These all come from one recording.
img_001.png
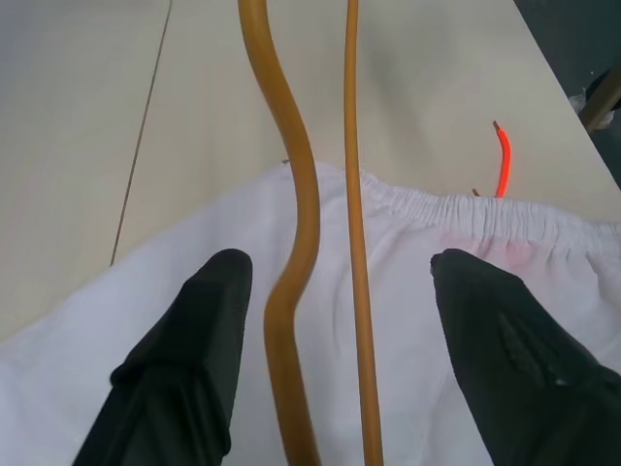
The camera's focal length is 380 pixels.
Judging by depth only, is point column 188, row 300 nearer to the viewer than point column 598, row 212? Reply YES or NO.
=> YES
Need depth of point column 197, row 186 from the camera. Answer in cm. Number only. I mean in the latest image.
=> 30.4
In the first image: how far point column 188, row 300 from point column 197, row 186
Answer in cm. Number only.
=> 24.5
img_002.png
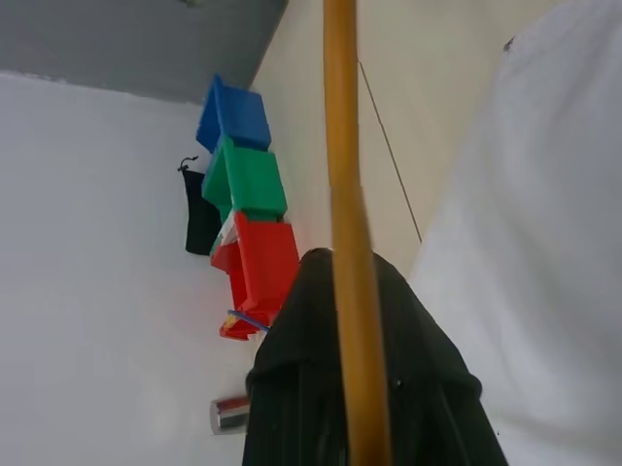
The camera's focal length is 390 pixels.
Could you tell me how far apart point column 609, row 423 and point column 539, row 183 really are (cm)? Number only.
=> 12.0
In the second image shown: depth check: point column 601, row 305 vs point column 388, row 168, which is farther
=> point column 388, row 168
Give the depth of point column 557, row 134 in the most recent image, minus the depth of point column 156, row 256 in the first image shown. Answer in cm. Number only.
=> -6.4
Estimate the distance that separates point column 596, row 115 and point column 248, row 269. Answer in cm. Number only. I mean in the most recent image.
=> 35.3
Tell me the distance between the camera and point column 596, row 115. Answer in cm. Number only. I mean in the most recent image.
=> 17.8
